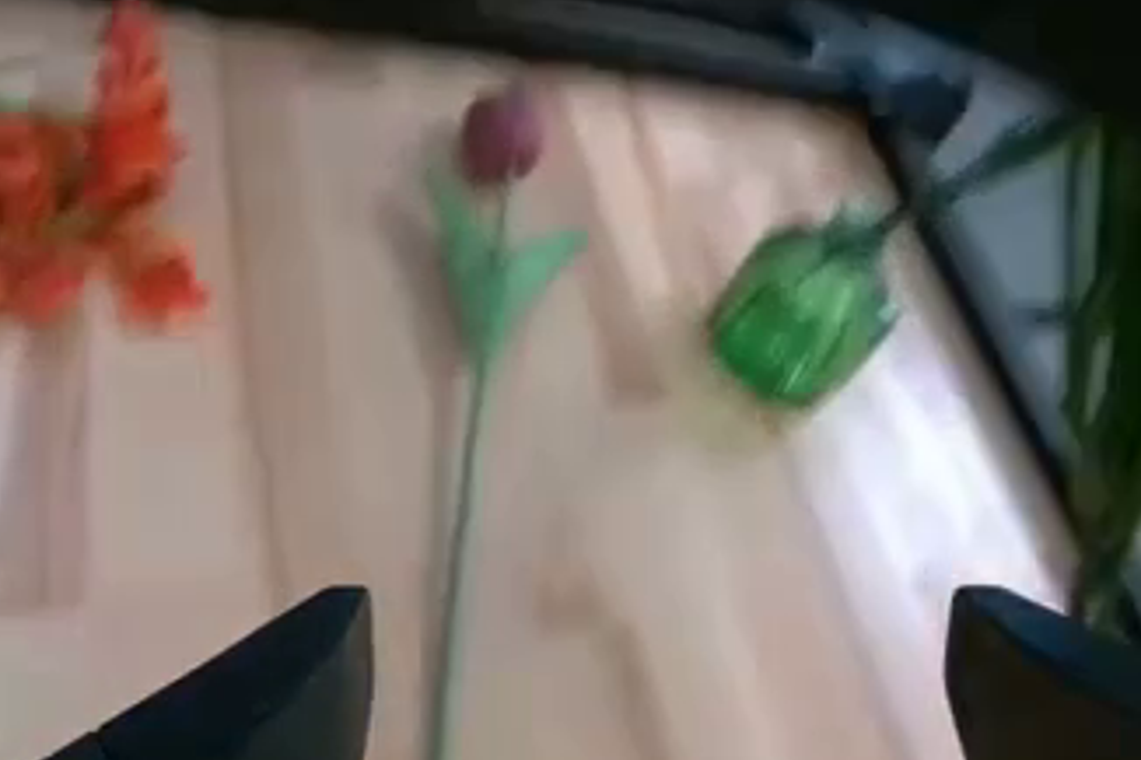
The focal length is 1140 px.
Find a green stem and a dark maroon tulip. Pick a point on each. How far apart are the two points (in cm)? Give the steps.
Green stem: at (484, 344), depth ≈ 44.2 cm
Dark maroon tulip: at (498, 145), depth ≈ 49.1 cm
Gap across the image ≈ 9.1 cm
Depth gap = 49.1 - 44.2 = 4.9 cm
Straight-line distance = √(gap across the image² + depth gap²) = √(9.1² + 4.9²) = 10.3 cm
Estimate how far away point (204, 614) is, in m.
0.35
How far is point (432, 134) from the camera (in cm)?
50.8
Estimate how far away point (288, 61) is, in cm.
50.2
